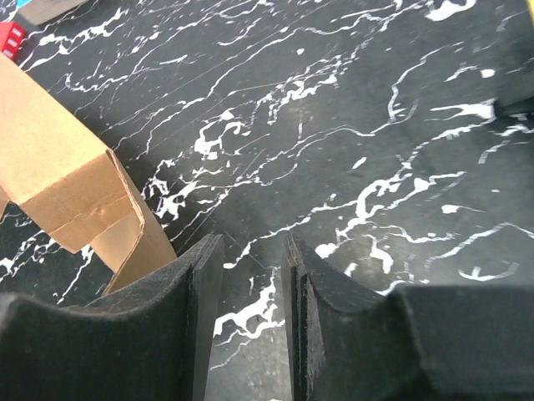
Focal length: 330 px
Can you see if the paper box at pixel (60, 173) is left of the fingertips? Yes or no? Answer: yes
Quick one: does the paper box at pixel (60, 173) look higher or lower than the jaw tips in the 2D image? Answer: higher
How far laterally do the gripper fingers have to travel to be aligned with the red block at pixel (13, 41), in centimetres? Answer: left 27.0 centimetres
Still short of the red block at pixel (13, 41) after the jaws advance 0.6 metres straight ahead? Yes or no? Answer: no
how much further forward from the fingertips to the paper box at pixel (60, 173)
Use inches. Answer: 1.2 inches
